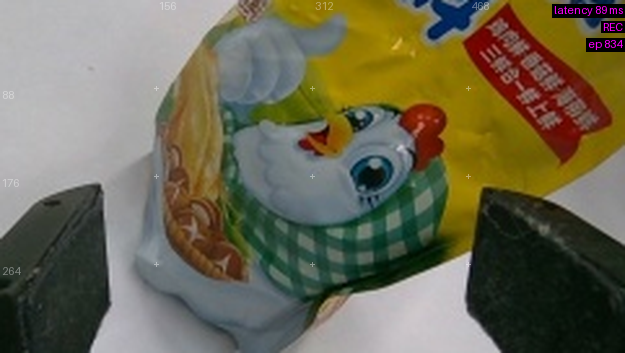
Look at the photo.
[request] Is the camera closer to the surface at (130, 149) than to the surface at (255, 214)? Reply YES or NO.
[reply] NO
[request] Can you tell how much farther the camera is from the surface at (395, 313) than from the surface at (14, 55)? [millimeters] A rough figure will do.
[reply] 47 mm
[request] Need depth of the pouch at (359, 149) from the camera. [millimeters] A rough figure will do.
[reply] 139 mm
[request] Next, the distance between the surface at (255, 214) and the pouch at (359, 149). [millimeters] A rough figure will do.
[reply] 32 mm
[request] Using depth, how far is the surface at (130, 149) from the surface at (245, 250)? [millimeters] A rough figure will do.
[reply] 78 mm
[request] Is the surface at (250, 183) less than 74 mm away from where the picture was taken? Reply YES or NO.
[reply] NO
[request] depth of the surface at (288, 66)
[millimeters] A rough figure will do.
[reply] 148 mm
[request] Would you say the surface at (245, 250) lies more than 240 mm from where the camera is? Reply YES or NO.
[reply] NO
